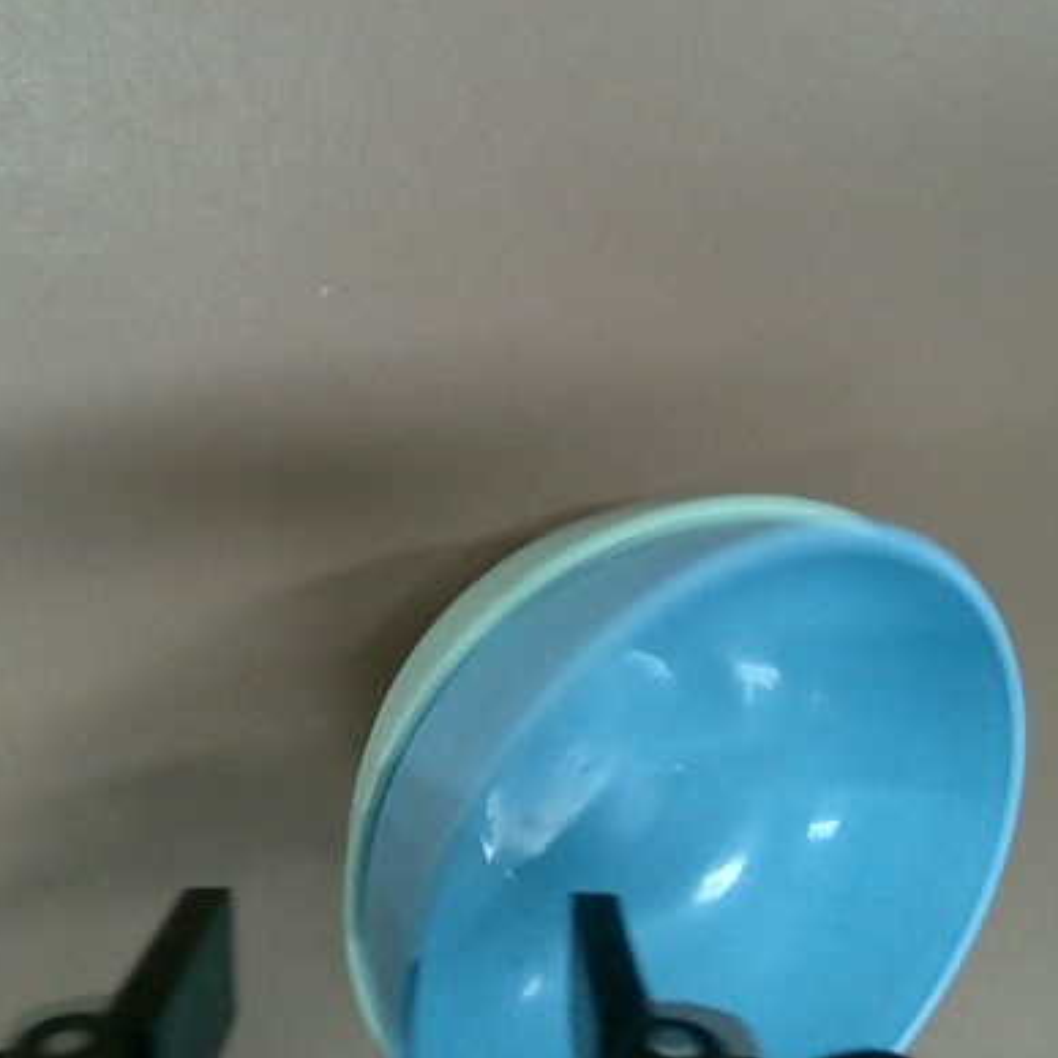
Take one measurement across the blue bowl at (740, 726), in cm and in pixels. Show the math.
Physical size ≈ 13.3 cm
Edge pixels: (352, 948), (1018, 691)
Size in the image = sqrt((1018 - 352)^2 + (948 - 691)^2) = 714 px
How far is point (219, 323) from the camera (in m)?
0.20
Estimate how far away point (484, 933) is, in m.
0.21
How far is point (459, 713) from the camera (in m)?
0.18
